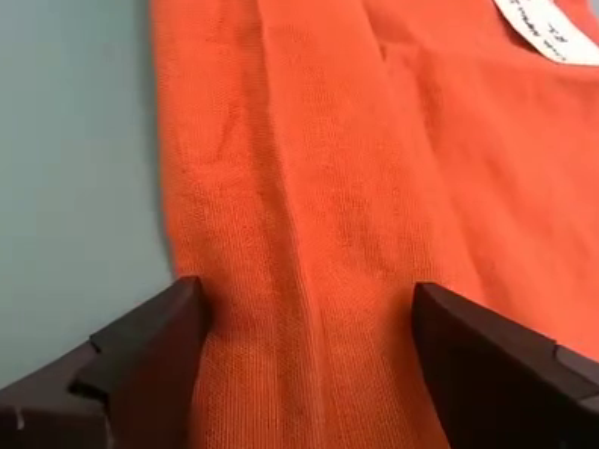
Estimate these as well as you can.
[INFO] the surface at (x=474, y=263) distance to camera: 14 cm
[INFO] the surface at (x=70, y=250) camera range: 10 cm
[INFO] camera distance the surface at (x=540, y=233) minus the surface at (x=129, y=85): 4 cm
